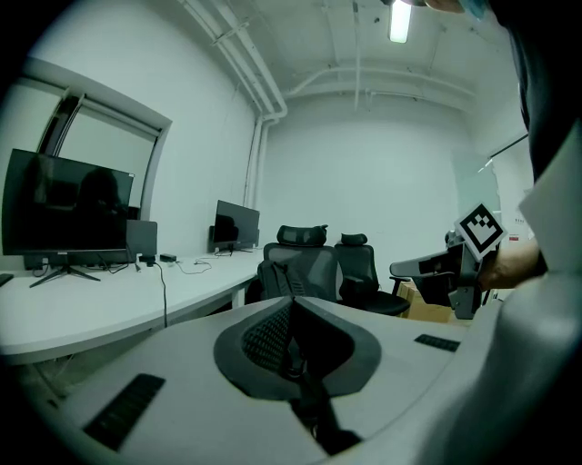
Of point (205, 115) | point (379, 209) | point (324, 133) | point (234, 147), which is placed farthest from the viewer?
point (324, 133)

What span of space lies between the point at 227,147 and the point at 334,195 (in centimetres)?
154.4

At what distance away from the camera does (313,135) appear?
2.054 m

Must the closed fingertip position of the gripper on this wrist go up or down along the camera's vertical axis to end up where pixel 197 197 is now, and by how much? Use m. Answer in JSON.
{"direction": "up", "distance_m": 0.373}

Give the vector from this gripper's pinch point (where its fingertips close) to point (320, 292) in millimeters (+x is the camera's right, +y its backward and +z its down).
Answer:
(179, -737, 347)

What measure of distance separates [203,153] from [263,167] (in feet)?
3.706

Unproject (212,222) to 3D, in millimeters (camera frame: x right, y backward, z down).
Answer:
(-817, -1293, -102)

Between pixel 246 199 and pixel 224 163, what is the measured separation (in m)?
0.564

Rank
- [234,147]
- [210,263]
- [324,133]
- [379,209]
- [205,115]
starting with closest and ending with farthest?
[210,263] → [205,115] → [234,147] → [379,209] → [324,133]

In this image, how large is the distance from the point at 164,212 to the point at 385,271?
2.546 meters

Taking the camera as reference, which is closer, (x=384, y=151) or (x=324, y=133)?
(x=384, y=151)

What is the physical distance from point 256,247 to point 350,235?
1.290 metres

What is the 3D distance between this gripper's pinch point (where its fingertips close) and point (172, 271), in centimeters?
83.7

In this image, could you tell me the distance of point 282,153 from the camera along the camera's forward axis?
2134mm

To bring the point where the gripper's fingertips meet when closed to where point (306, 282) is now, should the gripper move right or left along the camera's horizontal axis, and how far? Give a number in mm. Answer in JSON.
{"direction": "right", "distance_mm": 80}

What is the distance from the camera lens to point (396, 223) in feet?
5.517

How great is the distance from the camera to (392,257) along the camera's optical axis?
5.505 feet

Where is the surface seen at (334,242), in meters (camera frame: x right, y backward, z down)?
(0.593, -1.883, 0.142)

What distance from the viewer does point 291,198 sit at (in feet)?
6.689

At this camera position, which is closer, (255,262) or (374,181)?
(255,262)

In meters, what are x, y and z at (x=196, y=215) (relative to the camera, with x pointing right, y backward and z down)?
(-0.872, -1.110, -0.150)

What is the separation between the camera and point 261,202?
2.123m

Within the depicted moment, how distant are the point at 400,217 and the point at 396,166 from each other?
0.803 m

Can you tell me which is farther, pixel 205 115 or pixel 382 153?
pixel 382 153

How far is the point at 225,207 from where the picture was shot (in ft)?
3.813

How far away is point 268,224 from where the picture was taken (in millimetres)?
2086

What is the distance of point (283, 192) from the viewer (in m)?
2.068
